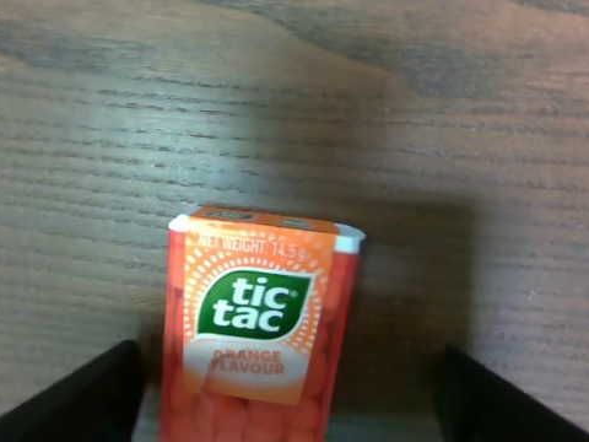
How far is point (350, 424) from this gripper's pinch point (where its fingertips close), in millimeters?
24

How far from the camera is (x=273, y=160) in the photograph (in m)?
0.091

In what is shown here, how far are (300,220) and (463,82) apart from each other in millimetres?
47

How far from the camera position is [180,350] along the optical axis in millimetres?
81

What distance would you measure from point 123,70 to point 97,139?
1.7cm

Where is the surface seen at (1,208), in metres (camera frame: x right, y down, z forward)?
(-0.069, -0.003, 0.091)

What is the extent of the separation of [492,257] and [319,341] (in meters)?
0.047

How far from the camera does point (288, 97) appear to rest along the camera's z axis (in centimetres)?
8.9

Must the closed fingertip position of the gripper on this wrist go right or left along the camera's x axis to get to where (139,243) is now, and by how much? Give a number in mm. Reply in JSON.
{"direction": "left", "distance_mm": 34}

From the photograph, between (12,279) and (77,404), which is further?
(12,279)

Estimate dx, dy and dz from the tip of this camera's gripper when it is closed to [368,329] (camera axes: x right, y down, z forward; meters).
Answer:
(0.021, -0.009, 0.001)

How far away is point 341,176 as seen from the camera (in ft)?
0.301

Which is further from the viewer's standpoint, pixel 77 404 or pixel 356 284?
pixel 356 284

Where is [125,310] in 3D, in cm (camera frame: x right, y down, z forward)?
(-4.1, 2.2, 9.6)

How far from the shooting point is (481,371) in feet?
0.260

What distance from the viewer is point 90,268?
0.308 feet

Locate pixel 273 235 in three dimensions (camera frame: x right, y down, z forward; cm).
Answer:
(-0.4, 0.3, 7.7)

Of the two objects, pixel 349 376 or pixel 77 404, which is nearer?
pixel 77 404

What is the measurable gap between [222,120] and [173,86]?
13mm

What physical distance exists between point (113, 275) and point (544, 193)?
103 mm

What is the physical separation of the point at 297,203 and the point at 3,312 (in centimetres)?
7.8

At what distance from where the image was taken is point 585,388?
3.97 inches

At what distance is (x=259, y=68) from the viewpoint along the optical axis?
3.46 inches

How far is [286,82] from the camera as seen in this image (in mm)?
88
